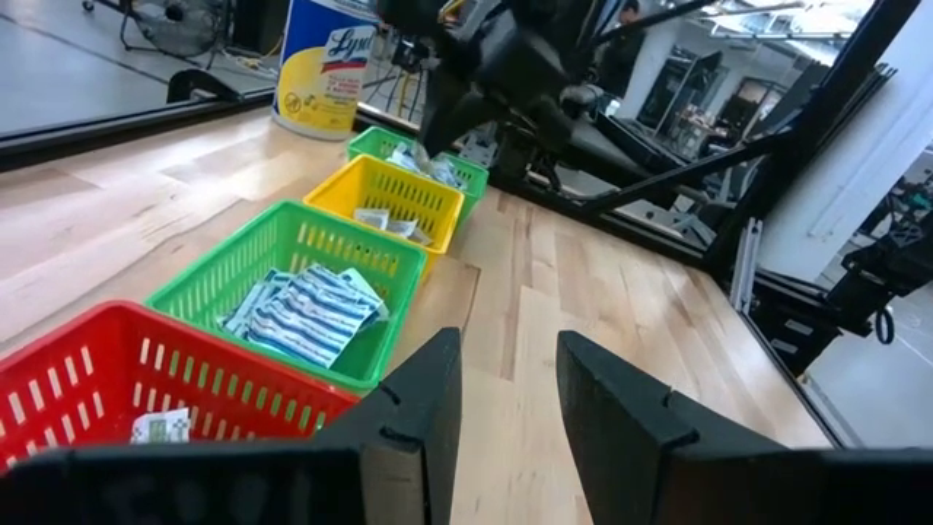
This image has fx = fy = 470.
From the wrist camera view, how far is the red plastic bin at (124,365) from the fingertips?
21 centimeters
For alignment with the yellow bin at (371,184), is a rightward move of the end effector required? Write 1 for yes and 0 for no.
0
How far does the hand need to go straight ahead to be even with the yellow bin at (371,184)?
40 centimeters
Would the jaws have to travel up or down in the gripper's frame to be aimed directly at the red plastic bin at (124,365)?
down
